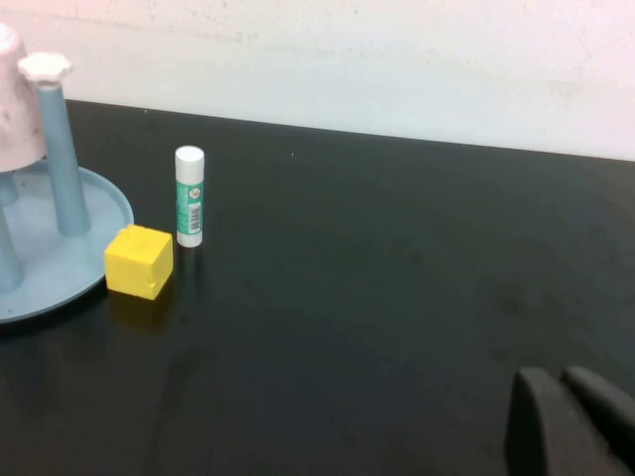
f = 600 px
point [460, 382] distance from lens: 14.6 inches
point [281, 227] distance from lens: 18.1 inches
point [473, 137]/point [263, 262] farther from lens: point [473, 137]
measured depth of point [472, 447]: 13.2 inches
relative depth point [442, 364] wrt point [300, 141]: -7.2 inches
